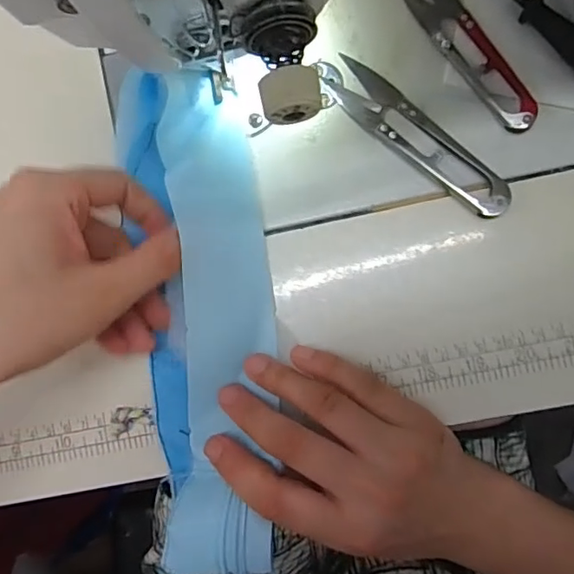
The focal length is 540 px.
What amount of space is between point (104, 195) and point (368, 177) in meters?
0.138

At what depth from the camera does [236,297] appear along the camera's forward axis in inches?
11.06

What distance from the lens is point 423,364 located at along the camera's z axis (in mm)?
285

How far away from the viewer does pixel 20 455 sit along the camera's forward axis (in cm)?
30.3

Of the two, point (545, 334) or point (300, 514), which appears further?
point (545, 334)

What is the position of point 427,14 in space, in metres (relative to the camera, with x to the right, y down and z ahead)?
(0.075, -0.145, 0.294)

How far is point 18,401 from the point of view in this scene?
30.4cm

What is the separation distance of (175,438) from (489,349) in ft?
0.572

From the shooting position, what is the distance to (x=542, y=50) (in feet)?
0.926

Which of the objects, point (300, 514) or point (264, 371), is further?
point (264, 371)

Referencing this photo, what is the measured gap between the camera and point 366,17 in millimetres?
296

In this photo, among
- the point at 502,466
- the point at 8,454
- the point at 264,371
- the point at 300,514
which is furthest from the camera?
the point at 502,466

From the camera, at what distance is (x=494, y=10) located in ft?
0.935

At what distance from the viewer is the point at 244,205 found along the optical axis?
11.42 inches

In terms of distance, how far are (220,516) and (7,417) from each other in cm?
14.3

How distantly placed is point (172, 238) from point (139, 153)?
0.056 meters

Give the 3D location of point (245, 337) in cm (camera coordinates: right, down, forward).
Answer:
(-2.2, 2.7, 28.4)

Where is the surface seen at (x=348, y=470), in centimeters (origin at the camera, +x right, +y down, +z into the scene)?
(2.8, 8.4, 23.9)

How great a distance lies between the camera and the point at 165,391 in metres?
0.287

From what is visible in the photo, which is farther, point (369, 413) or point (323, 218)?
point (323, 218)

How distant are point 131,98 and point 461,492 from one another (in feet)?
0.847

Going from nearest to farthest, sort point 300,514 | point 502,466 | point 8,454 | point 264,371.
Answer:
point 300,514 → point 264,371 → point 8,454 → point 502,466

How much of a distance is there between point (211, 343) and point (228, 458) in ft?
0.191
